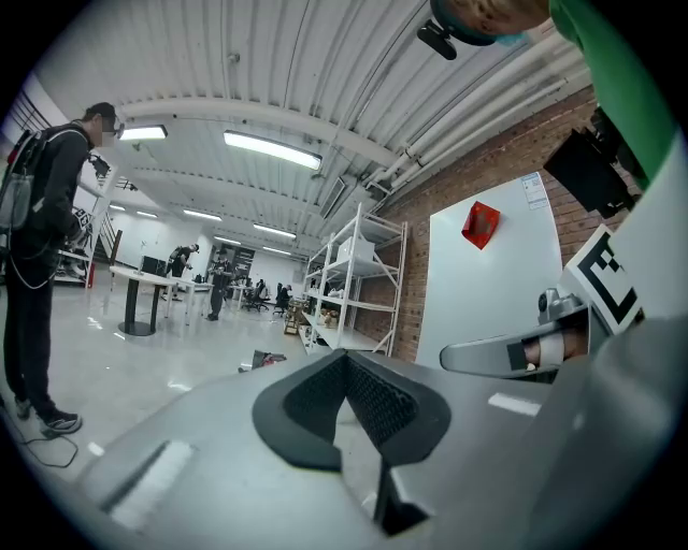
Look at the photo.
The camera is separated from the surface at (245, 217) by 4.4 m.
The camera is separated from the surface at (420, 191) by 1.7 m.
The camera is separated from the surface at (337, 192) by 2.4 m.
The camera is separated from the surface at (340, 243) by 2.5 m.
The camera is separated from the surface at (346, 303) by 1.4 m.
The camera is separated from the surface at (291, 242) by 5.0 m.
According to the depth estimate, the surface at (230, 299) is 5.3 m from the camera.
